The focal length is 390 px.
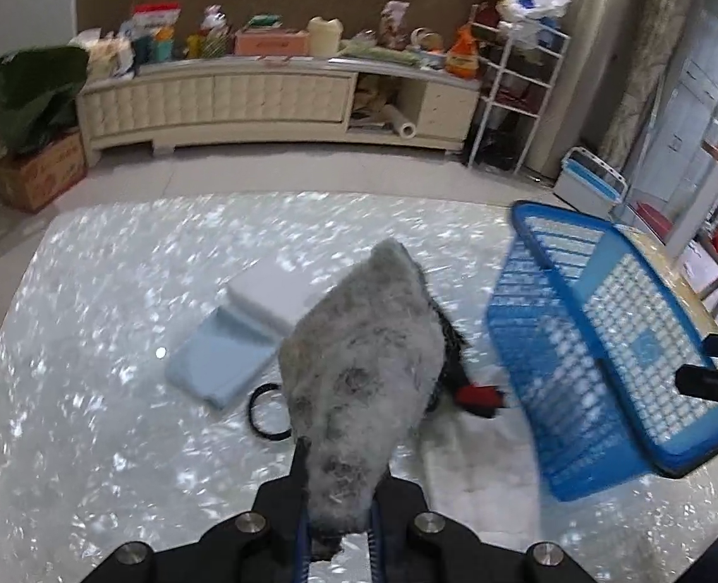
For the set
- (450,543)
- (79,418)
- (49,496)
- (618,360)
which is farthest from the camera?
(618,360)

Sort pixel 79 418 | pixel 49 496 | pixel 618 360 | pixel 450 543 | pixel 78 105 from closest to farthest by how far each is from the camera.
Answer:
pixel 450 543 → pixel 49 496 → pixel 79 418 → pixel 618 360 → pixel 78 105

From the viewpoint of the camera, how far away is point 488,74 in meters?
1.496

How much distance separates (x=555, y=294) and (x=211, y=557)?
0.887 ft

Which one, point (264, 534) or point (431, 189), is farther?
point (431, 189)

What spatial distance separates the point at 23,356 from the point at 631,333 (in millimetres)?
612

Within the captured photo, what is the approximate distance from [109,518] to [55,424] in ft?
0.319

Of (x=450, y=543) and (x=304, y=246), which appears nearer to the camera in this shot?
(x=450, y=543)

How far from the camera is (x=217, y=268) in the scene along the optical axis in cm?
38.3

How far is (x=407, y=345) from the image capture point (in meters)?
0.105

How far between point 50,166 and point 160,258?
1.209 meters

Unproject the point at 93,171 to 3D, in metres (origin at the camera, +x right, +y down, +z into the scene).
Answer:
(-1.068, -0.539, 1.271)

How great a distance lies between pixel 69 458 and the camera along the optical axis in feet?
0.700

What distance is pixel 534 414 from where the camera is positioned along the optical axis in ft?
0.972

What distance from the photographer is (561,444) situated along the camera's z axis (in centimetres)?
25.5

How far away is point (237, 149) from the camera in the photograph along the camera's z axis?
1490 millimetres

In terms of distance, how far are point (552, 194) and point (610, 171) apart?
0.380 m

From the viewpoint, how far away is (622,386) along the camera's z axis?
191 mm

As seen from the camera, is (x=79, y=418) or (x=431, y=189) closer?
(x=79, y=418)

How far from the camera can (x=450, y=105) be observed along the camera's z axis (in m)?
1.581

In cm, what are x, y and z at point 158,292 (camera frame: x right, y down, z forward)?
(-19.6, -0.4, 34.6)

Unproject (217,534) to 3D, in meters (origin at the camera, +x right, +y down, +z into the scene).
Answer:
(-0.029, 0.049, 0.063)

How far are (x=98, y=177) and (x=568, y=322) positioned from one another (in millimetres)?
1609
